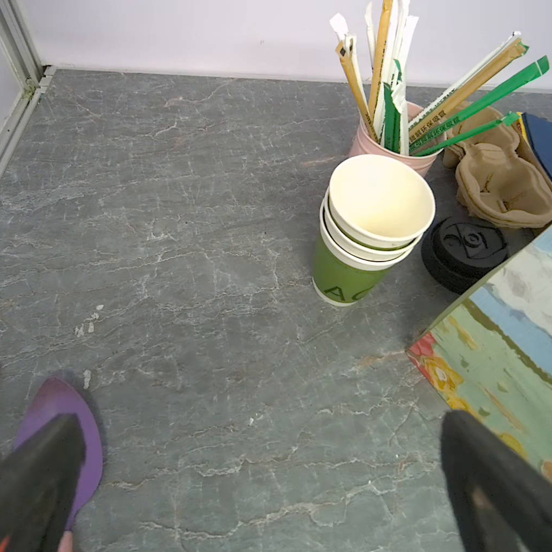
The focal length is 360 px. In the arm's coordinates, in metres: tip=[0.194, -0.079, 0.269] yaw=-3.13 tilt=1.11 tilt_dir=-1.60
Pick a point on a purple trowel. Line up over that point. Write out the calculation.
Purple trowel: pixel (58, 399)
Spot straight below the gripper: (225, 497)
Error right in the picture ≈ -0.150 m
Error up in the picture ≈ 0.068 m
Picture right, in the arm's axes = (cos(yaw), sin(yaw)) = (cos(-3.13), sin(-3.13)) = (-1.000, -0.012)
Picture up, in the arm's axes = (-sin(yaw), cos(yaw)) = (0.012, -1.000)
Move = error right · picture right + error up · picture up = -0.150 · (-1.000, -0.012) + 0.068 · (0.012, -1.000) = (0.151, -0.066) m
Target = tip + move = (0.194, -0.079) + (0.151, -0.066) = (0.345, -0.145) m
Length of the move = √(0.151² + (-0.066)²) = 0.165 m
Lined up before the move (within 0.02 m)? 0.165 ≥ 0.02, so no
